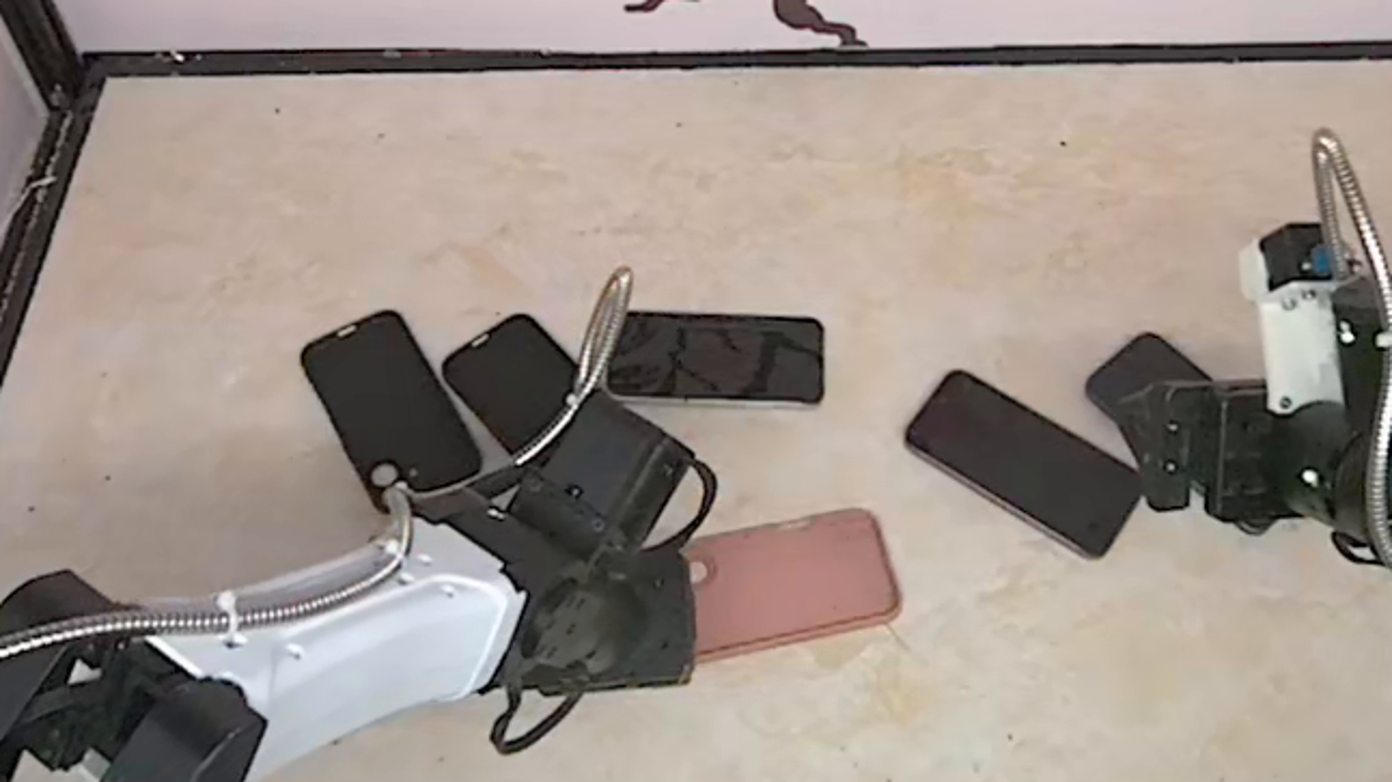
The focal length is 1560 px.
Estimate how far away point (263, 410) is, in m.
1.034
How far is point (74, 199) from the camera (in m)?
1.154
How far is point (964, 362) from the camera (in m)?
1.051
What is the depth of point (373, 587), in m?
0.577
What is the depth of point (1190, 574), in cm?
95.8
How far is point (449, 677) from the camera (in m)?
0.624
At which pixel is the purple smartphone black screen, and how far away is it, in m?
(1035, 462), 1.006 m
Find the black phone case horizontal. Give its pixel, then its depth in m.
(796, 358), 1.060 m
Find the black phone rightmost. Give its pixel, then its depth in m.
(1143, 365), 1.053 m
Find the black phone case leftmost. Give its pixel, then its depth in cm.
(399, 431), 101.9 cm
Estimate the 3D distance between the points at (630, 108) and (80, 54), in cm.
45.2
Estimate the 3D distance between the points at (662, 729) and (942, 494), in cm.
23.2
